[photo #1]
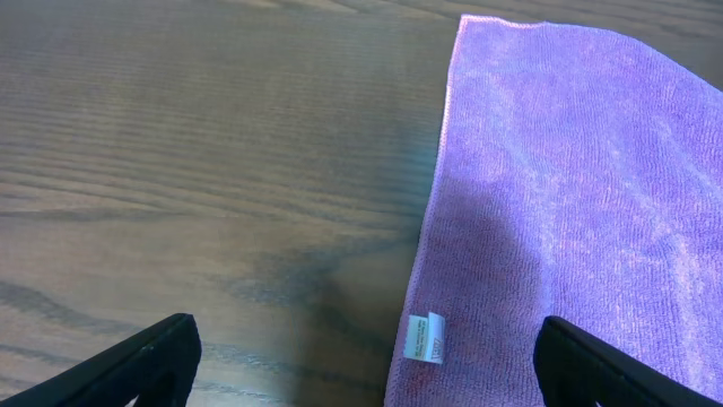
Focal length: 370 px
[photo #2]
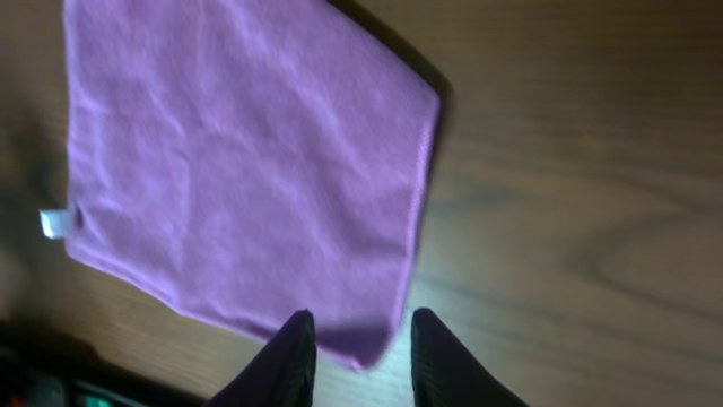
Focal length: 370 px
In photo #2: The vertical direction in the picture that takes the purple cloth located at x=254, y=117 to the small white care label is down.
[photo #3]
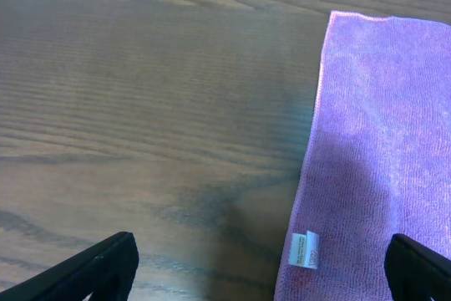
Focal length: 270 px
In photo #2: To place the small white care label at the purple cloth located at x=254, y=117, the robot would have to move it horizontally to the right in the image.
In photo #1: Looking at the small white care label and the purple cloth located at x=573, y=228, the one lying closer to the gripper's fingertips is the small white care label.
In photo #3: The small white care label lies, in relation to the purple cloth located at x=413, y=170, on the left side of it in the image.
